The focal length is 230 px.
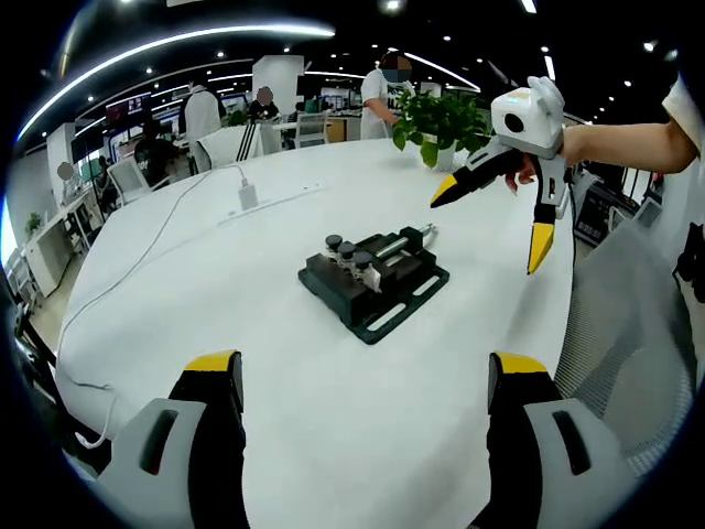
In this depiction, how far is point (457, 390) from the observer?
0.554 ft

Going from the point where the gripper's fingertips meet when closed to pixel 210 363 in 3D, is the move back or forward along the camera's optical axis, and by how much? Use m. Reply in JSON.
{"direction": "back", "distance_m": 0.036}

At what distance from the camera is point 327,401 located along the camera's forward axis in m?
0.163

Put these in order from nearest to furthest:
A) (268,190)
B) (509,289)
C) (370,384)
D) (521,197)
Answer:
(370,384) → (509,289) → (268,190) → (521,197)

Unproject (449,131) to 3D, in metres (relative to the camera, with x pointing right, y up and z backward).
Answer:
(0.285, 0.398, -0.634)

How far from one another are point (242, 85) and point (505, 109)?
6.264 metres

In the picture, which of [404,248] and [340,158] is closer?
[404,248]

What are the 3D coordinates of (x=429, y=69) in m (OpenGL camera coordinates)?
(1.574, 4.305, -3.961)

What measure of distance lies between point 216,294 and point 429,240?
32.7cm

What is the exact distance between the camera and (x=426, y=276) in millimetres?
291

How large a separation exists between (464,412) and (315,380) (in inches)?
5.24

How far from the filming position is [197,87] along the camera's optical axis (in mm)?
1300

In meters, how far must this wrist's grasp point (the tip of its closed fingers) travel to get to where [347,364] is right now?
0.090

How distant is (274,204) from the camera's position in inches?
18.90

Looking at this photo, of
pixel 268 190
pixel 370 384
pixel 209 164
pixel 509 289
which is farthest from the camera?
pixel 209 164

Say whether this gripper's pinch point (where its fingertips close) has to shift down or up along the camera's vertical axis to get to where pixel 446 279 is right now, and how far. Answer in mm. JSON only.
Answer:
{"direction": "up", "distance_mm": 28}

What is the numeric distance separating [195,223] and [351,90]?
602.0 cm

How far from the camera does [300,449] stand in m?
0.126

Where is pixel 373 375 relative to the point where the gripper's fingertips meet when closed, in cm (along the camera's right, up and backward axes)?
(0.8, -4.7, -7.0)

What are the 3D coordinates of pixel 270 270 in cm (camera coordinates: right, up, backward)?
(-12.3, -2.0, -29.9)

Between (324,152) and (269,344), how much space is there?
935 millimetres

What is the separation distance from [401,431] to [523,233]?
0.459 metres

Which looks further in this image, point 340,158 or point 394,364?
point 340,158

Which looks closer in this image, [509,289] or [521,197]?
[509,289]

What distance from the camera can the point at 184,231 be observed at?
38.4 centimetres

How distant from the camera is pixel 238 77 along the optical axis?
3797mm

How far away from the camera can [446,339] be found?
8.51 inches
